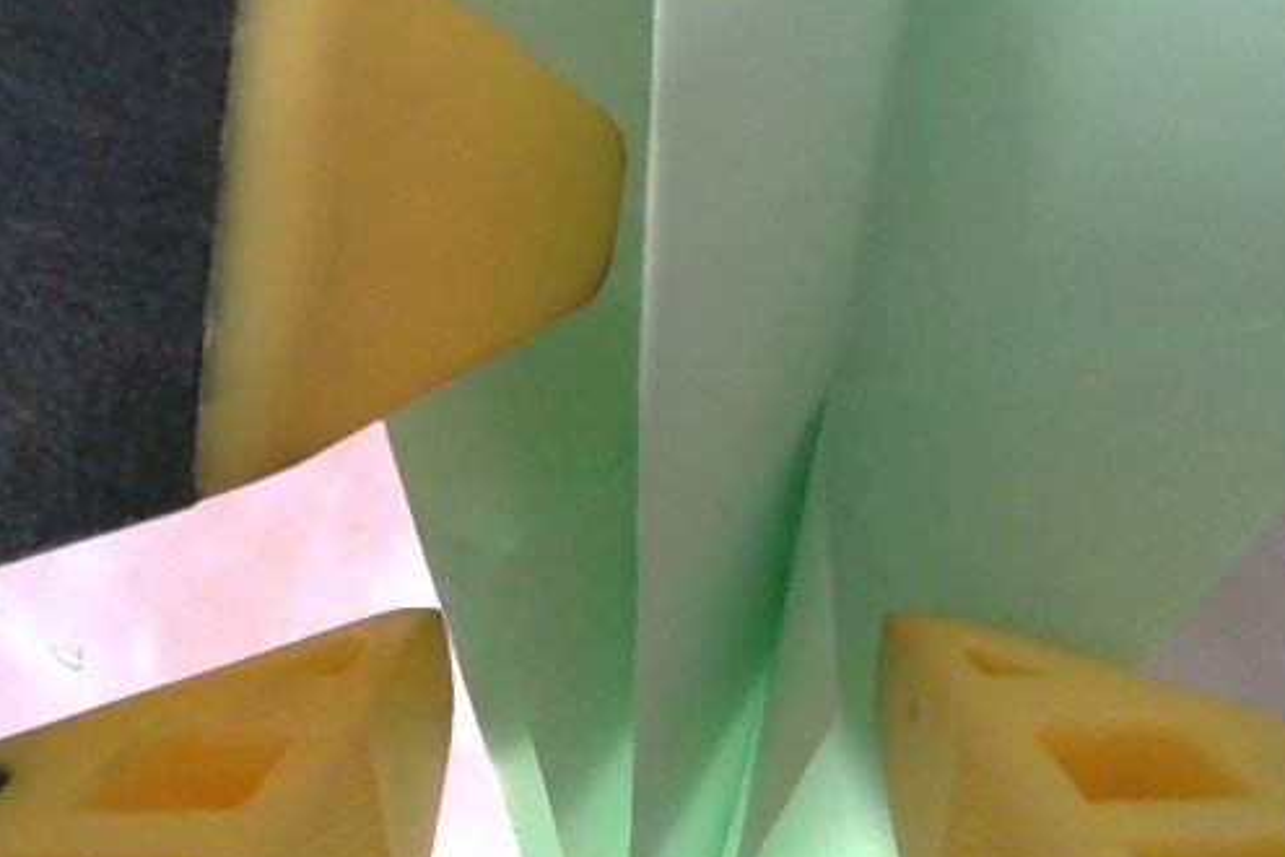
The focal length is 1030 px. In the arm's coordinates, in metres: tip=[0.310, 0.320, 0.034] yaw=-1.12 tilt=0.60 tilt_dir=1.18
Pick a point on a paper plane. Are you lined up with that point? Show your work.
Paper plane: pixel (1076, 162)
Spot straight below the gripper: (666, 662)
Error right in the image ~ 0.033 m
Error up in the image ~ 0.046 m
Image right, in the arm's axes = (cos(yaw), sin(yaw)) = (cos(-1.12), sin(-1.12)) = (0.436, -0.900)
Image up, in the arm's axes = (-sin(yaw), cos(yaw)) = (0.900, 0.436)
Move = error right * image right + error up * image up = 0.033 * (0.436, -0.900) + 0.046 * (0.900, 0.436) = (0.056, -0.010) m
Goal = tip + move = (0.310, 0.320) + (0.056, -0.010) = (0.366, 0.310) m
Distance to move = sqrt(0.056**2 + (-0.010)**2) = 0.057 m
Lined up (within 0.02 m)? 0.057 >= 0.02, so no
